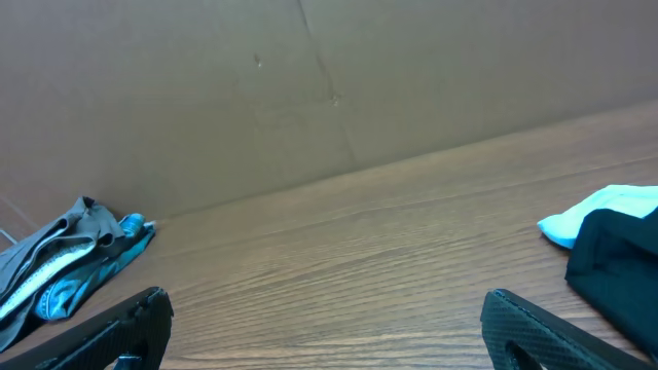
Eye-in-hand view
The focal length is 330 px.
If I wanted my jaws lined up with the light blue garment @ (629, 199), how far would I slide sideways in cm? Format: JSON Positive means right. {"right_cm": 29.9}
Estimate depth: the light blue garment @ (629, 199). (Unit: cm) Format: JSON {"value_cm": 32.7}
